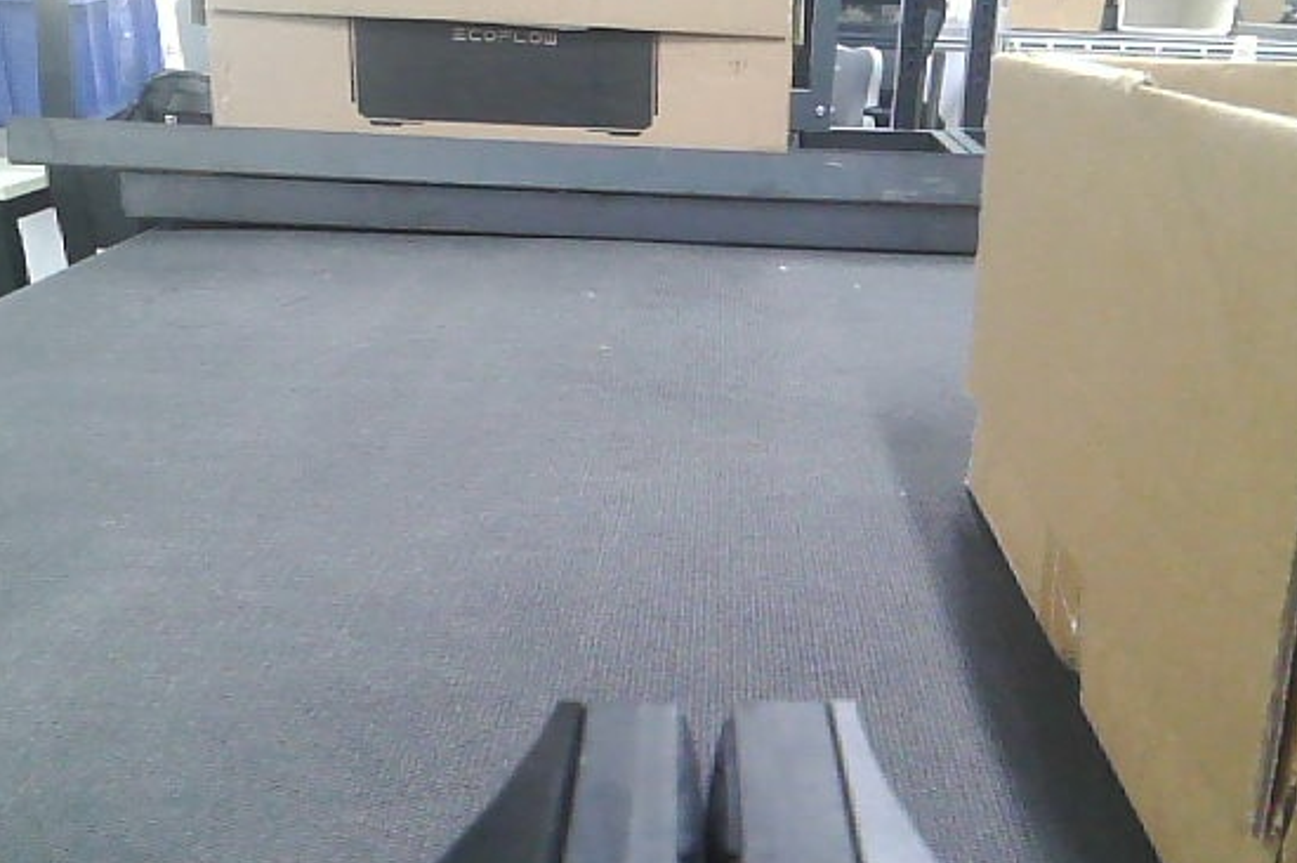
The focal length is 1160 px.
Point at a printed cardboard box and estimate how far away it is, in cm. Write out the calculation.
Position in the image: (501, 36)
Opposite edges: (213, 40), (791, 40)
Size in pixels = 791 - 213 = 578 px
Actual size: about 50.5 cm
Distance from the camera = focal length * actual size / size in pixels = 1160 * 50.5 / 578 = 101.3 cm
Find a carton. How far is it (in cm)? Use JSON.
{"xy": [1182, 451], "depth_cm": 28.5}
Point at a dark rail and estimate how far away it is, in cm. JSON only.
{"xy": [501, 178], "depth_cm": 99.9}
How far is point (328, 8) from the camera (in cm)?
101.1
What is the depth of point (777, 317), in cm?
80.0
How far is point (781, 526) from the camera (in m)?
0.498
